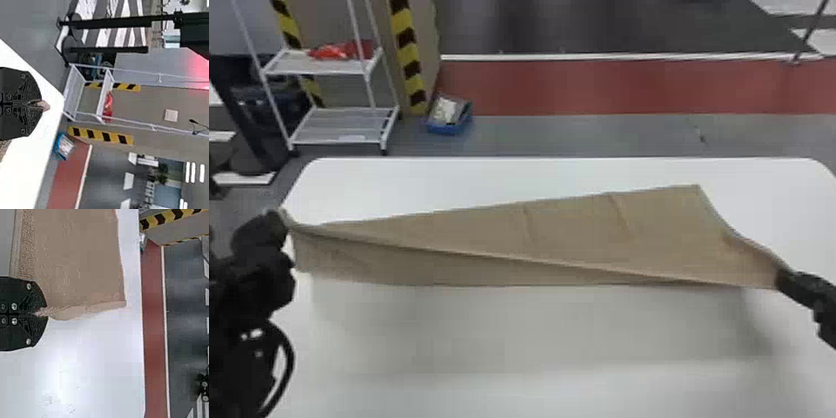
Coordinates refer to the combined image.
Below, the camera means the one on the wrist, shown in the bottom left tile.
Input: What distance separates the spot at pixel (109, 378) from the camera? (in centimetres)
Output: 40.7
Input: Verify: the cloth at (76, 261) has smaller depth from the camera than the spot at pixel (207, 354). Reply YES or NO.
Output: YES.
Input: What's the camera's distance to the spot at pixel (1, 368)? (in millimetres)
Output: 240
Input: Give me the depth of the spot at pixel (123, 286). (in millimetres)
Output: 457
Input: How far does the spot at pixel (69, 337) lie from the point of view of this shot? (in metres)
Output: 0.327
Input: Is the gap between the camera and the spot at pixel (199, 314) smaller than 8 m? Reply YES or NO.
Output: YES.
